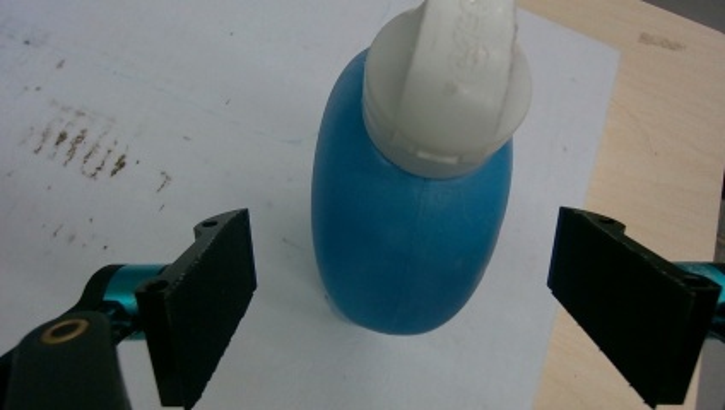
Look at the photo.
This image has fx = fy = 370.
Input: What distance separates the spot at pixel (416,352) from the camera?
Output: Roughly 23.6 cm
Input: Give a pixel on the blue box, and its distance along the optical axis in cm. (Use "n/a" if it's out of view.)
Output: n/a
Input: In this photo, does the spot at pixel (67,270) lie less than 15 cm from the point the shot was taken from?
Output: Nope
